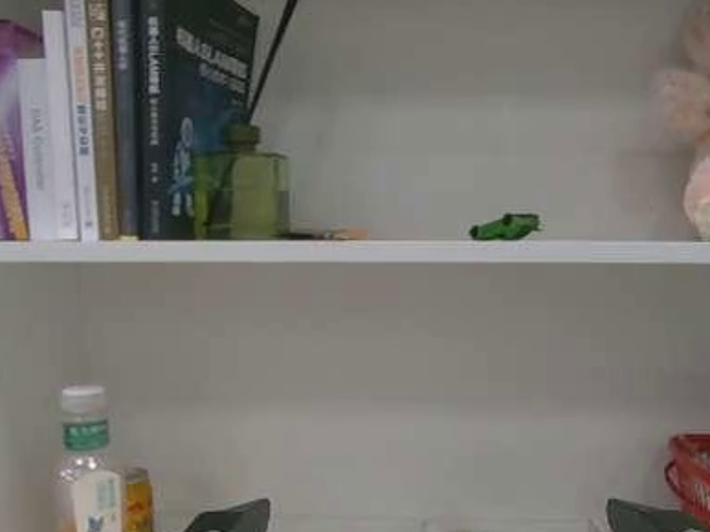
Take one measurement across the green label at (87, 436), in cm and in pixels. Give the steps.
True size ≈ 4.0 cm
Edge pixels: (63, 439), (106, 434)
Size in pixels = √((106 − 63)² + (439 − 434)²) = 43 px
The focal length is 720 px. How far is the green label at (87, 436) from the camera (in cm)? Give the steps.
Distance from the camera = focal length × true size ÷ size in pixels = 720 × 4.0 ÷ 43 = 67.0 cm
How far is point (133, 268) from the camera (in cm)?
88.9
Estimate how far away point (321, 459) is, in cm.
91.2
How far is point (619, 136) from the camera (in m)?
0.84
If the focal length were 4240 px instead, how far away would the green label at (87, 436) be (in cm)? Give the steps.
Distance from the camera = focal length × true size ÷ size in pixels = 4240 × 4.0 ÷ 43 = 394.4 cm
